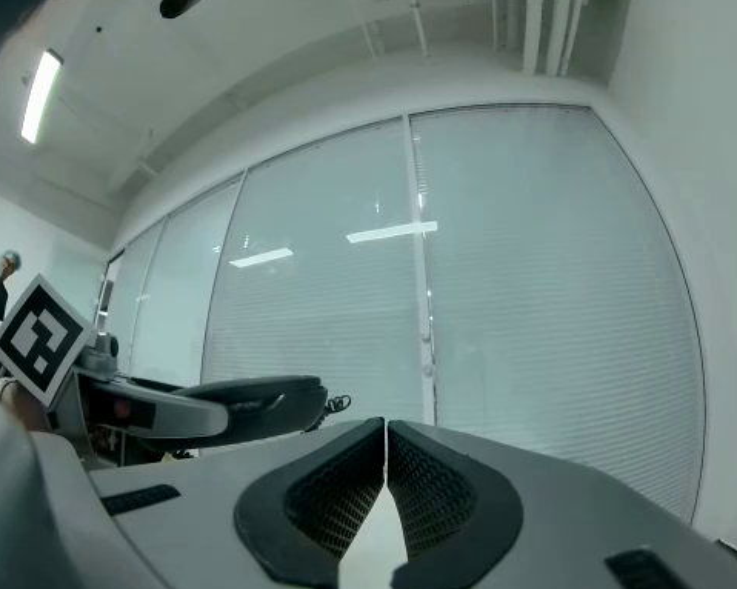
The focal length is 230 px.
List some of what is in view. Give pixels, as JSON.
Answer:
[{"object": "telephone", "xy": [334, 406]}]

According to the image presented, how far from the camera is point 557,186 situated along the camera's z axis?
70.8 centimetres

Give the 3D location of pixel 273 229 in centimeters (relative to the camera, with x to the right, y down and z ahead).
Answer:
(-46.7, -31.6, 108.7)

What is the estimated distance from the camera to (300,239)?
1006 mm

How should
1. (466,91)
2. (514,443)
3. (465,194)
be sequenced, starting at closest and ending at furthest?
(514,443) → (465,194) → (466,91)

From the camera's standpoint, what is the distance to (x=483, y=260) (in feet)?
2.374

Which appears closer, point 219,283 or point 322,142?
point 219,283

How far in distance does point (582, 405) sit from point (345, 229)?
1040 mm

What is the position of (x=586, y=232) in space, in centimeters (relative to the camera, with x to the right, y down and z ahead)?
(77.7, -23.0, 62.2)

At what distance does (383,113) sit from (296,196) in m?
0.701

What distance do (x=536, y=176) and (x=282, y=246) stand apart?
44.50 inches

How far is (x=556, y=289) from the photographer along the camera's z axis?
2.012 feet

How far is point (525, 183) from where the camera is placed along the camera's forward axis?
0.757 metres

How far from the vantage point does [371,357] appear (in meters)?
0.742

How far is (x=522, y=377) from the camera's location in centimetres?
57.7

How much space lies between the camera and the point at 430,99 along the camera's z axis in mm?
1081

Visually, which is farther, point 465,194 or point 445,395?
point 465,194

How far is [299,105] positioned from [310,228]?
1.315 metres
